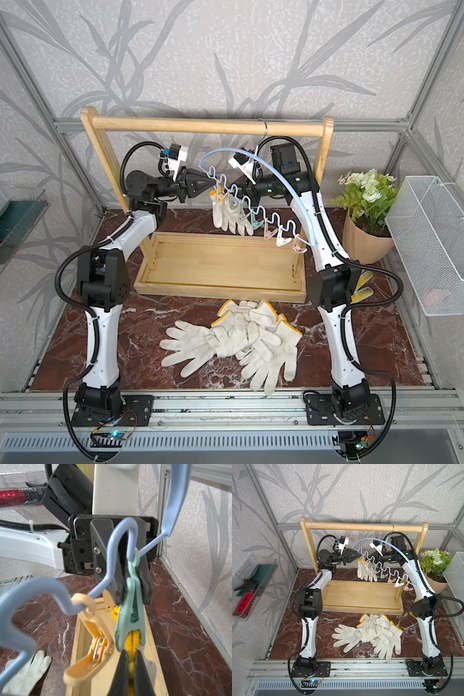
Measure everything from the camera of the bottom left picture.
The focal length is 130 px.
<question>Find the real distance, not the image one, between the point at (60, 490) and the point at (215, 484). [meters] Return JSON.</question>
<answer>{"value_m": 0.381}</answer>
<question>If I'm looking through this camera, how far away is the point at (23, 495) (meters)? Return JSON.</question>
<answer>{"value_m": 0.452}</answer>
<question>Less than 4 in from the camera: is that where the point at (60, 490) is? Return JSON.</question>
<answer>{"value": false}</answer>
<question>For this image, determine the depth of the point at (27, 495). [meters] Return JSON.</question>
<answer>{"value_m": 0.454}</answer>
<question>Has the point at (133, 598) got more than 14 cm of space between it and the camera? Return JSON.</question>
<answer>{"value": false}</answer>
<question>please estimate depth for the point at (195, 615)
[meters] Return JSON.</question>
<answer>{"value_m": 0.459}</answer>
